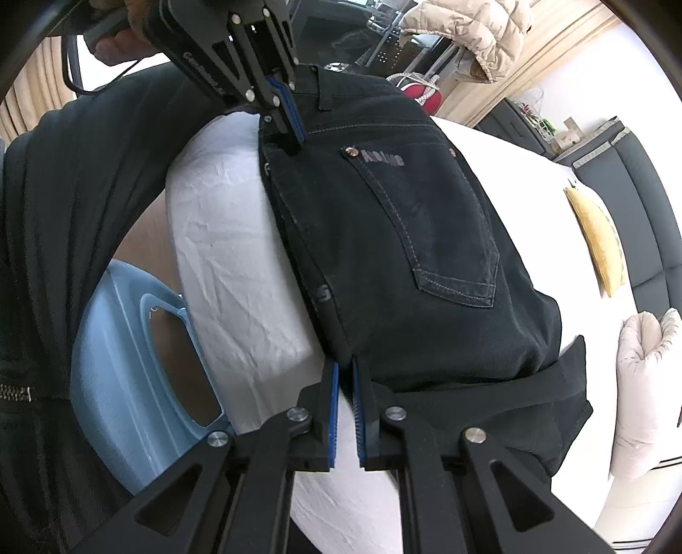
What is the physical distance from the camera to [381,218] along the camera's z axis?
0.147 metres

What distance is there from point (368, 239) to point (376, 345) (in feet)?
0.189

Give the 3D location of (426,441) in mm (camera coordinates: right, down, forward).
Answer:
(24, 41, 64)

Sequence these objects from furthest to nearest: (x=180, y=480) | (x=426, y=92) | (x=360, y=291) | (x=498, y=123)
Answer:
(x=498, y=123), (x=426, y=92), (x=360, y=291), (x=180, y=480)

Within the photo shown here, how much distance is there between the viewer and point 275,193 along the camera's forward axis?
0.510 ft

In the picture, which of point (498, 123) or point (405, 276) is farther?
point (498, 123)

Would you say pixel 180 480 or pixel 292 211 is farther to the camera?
pixel 292 211

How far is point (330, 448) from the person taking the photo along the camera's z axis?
0.068 metres

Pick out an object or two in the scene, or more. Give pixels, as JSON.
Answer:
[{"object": "yellow cushion", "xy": [597, 243]}, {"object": "pale blue plastic tub", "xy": [114, 341]}]

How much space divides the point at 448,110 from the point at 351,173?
176.4cm

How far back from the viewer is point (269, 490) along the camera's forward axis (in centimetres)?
4.7

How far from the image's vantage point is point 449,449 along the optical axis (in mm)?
65

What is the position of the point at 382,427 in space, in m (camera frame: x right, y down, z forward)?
(0.013, 0.041, 0.075)

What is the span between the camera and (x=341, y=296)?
13.2 cm

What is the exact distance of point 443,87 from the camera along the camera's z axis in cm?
107.1

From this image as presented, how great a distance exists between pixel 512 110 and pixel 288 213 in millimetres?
2046

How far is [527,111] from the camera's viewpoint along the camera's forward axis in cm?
122.4

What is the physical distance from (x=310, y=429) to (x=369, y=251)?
9.7 centimetres
